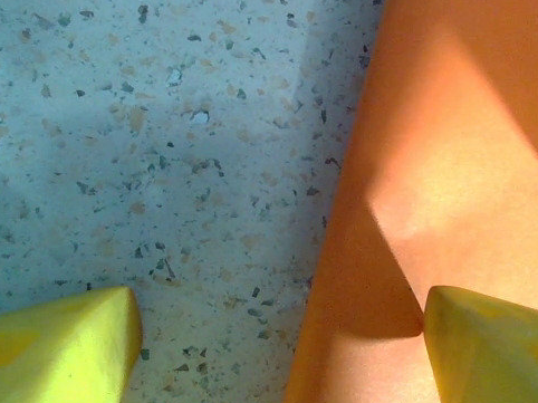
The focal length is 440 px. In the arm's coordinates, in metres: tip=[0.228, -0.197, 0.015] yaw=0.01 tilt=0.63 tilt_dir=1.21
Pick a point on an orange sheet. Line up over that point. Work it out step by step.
Orange sheet: pixel (493, 109)
Where the gripper would land: (270, 300)
Offset right in the image: about 0.053 m
Offset up in the image: about 0.044 m
Image right, in the arm's axes = (cos(yaw), sin(yaw)) = (cos(0.01), sin(0.01)) = (1.000, 0.010)
Image up, in the arm's axes = (-sin(yaw), cos(yaw)) = (-0.010, 1.000)
Move = offset right * image right + offset up * image up = 0.053 * (1.000, 0.010) + 0.044 * (-0.010, 1.000) = (0.053, 0.045) m
Target = tip + move = (0.228, -0.197) + (0.053, 0.045) = (0.281, -0.152) m
Length of the move = sqrt(0.053^2 + 0.045^2) = 0.070 m
Lined up before moving (within 0.02 m)? 0.070 >= 0.02, so no
